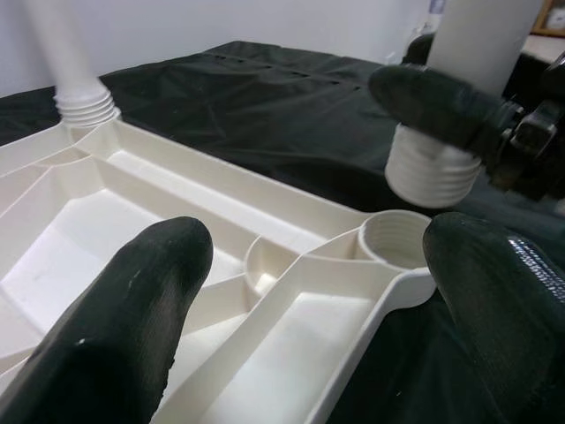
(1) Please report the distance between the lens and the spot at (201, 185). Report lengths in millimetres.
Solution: About 290 mm.
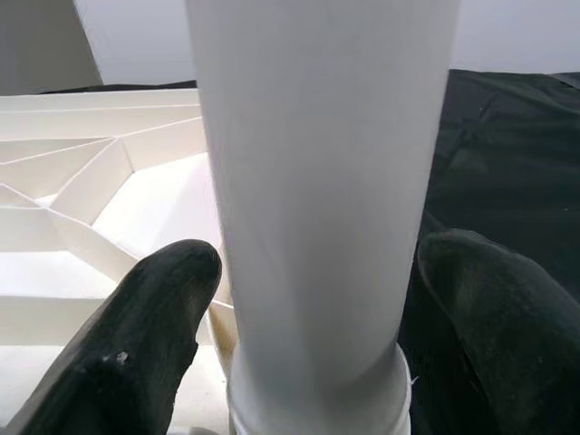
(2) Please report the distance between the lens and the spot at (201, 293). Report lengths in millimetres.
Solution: About 78 mm.
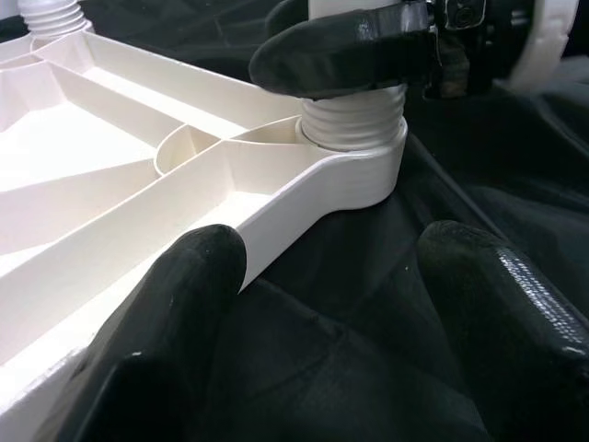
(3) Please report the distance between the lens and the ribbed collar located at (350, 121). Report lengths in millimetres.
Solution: About 151 mm.
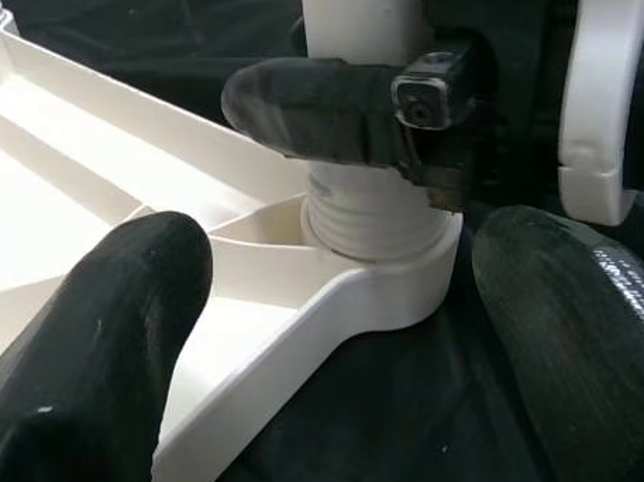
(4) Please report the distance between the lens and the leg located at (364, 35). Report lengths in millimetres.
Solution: About 135 mm.
